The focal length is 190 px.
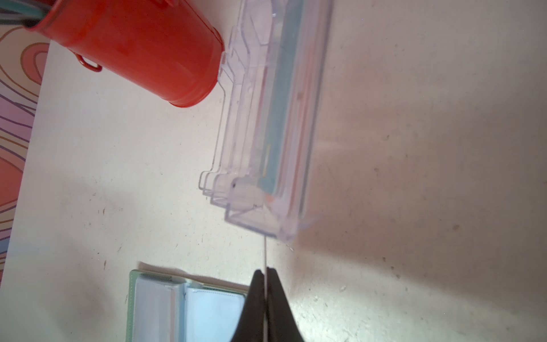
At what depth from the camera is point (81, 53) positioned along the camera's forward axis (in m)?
0.134

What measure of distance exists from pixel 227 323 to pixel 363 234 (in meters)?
0.128

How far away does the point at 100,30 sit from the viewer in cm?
12.0

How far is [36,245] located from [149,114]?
0.325m

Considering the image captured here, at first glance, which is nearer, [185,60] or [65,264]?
[185,60]

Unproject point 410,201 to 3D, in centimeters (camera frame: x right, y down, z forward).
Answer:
(9.6, 1.9, 12.3)

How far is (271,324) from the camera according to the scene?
2.42 inches

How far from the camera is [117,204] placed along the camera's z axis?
248mm

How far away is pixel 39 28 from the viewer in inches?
4.40

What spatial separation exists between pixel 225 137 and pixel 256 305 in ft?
0.478

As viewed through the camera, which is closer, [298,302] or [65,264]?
[298,302]

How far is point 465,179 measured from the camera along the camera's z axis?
0.113m

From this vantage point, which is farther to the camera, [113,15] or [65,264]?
[65,264]

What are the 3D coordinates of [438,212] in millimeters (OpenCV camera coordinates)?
(108, 24, 117)

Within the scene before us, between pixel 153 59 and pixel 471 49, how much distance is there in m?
0.218

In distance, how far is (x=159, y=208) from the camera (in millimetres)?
216

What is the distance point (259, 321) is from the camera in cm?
6.3

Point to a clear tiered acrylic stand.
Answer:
(266, 118)
